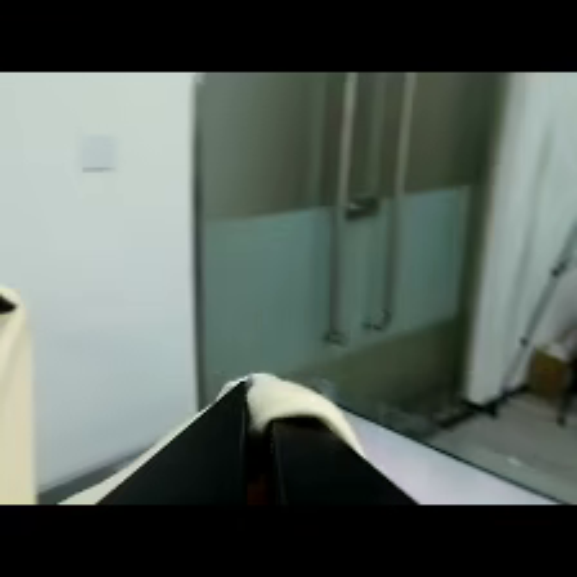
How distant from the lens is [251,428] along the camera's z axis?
0.144 metres

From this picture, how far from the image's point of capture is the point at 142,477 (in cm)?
10.9

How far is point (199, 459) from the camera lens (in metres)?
0.117

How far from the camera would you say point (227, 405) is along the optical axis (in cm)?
14.8

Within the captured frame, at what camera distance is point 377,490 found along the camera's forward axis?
10.6cm

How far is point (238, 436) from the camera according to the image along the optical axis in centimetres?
13.0

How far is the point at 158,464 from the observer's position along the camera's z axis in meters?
0.114

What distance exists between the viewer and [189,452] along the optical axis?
12.0cm
